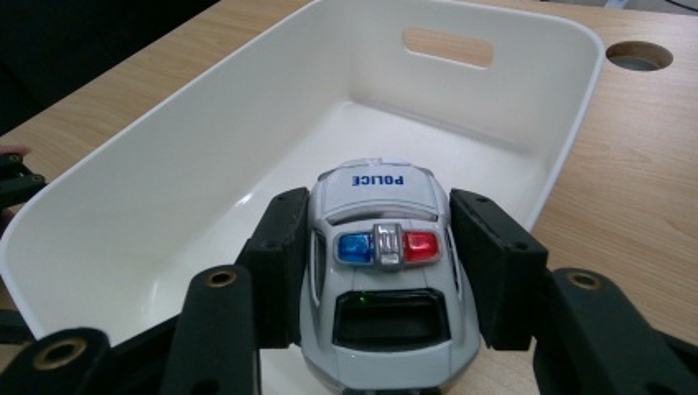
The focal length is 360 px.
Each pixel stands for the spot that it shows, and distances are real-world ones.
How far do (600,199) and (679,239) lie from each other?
0.146 ft

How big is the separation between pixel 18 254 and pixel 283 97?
186 mm

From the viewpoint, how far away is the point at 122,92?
1.383ft

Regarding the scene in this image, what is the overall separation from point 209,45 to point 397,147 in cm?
32.4

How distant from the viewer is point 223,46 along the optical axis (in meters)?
0.46

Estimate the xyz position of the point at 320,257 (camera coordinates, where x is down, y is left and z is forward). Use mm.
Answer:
(14, 7, 85)

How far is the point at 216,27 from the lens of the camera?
0.50m

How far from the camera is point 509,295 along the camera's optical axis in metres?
0.07

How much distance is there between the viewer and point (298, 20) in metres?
0.26

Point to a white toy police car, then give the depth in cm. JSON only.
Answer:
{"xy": [382, 264], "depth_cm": 7.6}

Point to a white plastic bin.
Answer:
[568,107]

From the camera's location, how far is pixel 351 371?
0.07m

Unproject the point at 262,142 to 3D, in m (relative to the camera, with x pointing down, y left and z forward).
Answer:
(-0.043, 0.067, 0.279)

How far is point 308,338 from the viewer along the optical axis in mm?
78

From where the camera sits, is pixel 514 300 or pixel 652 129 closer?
pixel 514 300

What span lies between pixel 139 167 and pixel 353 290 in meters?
0.19

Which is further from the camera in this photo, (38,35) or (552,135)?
(38,35)

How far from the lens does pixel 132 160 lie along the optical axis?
0.21 metres

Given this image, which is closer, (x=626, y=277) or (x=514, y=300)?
(x=514, y=300)
